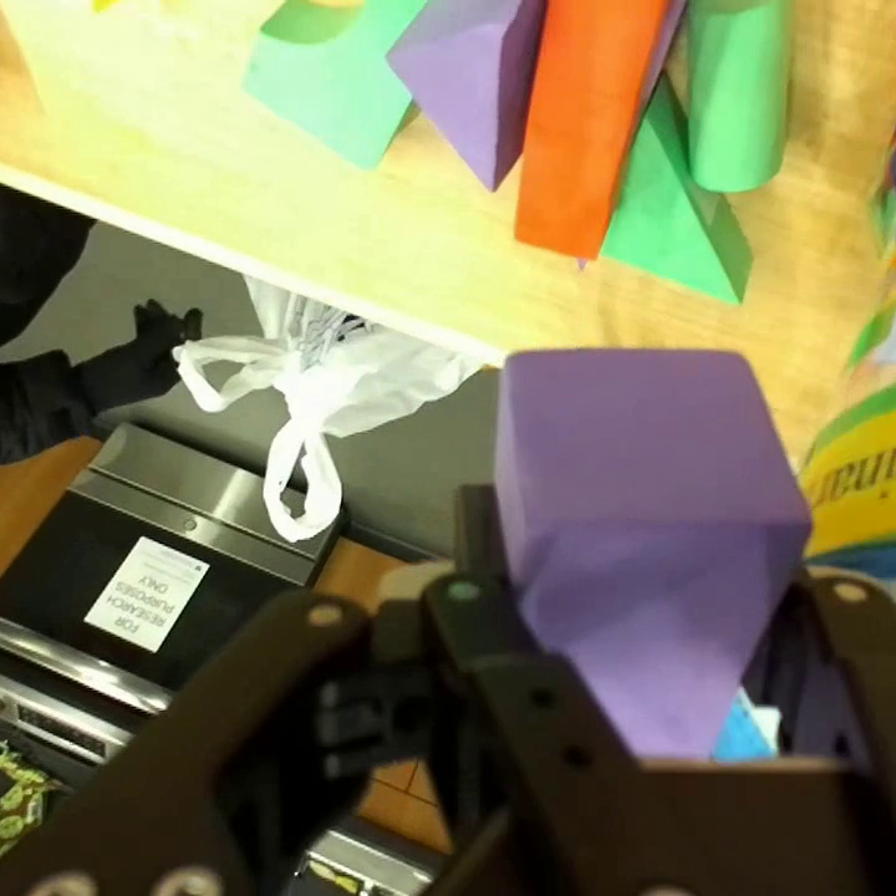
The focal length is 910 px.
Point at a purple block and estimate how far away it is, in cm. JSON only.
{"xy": [651, 499], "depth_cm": 12.2}
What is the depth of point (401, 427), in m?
2.43
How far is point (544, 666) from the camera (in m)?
0.10
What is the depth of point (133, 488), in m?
2.69
